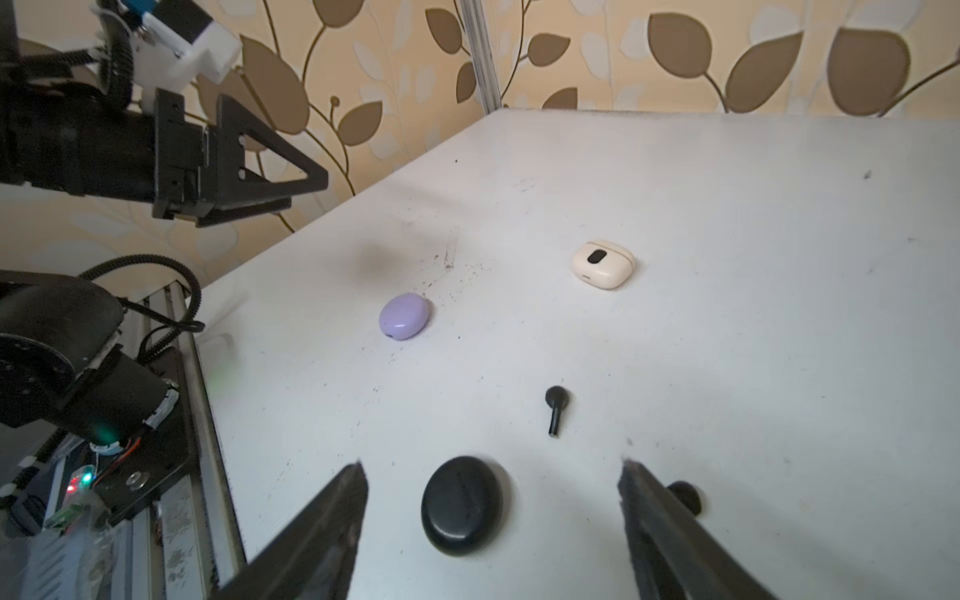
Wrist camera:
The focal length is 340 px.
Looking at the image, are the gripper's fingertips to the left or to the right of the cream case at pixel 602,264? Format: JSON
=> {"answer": "left"}
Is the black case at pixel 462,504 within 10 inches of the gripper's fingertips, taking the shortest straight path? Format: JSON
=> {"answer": true}
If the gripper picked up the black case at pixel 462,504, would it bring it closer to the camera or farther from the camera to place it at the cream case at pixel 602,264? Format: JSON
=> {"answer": "farther"}
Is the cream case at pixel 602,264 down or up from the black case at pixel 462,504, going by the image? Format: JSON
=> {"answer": "up"}
